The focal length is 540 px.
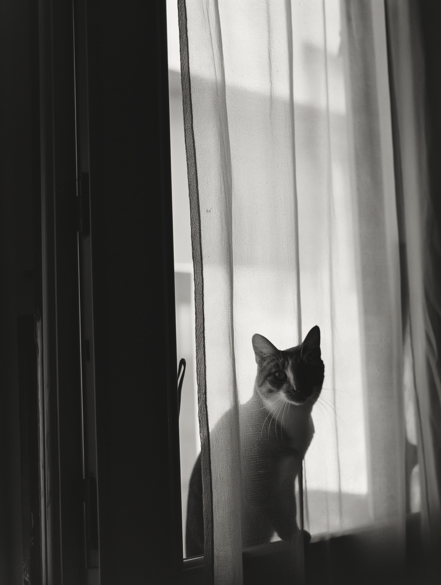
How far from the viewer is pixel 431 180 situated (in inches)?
52.7

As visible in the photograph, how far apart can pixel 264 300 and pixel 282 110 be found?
0.38 m

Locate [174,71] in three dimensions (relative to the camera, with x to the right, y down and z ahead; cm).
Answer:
(-9, -43, 104)

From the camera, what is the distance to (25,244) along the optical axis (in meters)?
0.94

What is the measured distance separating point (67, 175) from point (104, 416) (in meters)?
0.42

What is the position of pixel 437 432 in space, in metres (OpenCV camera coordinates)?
(0.51, 0.33, 1.27)

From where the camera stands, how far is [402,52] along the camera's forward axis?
1.33 meters

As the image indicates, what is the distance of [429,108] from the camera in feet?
4.46

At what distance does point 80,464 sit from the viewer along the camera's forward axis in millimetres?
912

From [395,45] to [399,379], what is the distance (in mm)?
806

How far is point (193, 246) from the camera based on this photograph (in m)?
0.92

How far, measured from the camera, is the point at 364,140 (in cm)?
123

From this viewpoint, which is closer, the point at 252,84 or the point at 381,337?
the point at 252,84

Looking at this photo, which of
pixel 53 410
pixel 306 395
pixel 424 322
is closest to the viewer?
pixel 53 410

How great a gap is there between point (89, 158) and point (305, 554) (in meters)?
0.84

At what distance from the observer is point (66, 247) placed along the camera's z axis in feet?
3.07

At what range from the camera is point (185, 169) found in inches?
40.5

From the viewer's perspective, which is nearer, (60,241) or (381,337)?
(60,241)

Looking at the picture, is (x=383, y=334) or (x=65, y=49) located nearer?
(x=65, y=49)

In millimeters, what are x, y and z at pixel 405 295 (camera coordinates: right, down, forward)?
(435, 7, 1271)

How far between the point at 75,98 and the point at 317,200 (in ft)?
1.69

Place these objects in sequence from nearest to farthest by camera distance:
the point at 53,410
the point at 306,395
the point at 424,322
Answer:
the point at 53,410 → the point at 306,395 → the point at 424,322

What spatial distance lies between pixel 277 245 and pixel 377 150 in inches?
16.2
